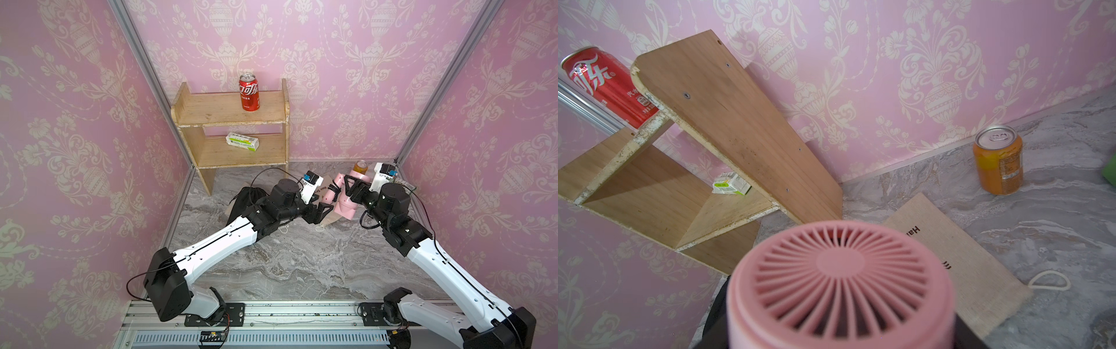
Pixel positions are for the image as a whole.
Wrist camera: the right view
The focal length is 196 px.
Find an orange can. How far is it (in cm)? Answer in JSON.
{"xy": [999, 161], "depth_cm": 31.3}
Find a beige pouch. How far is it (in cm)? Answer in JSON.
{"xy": [965, 271], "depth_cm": 32.8}
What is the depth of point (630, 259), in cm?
57.6
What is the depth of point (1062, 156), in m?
0.354
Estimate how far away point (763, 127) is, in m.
0.400
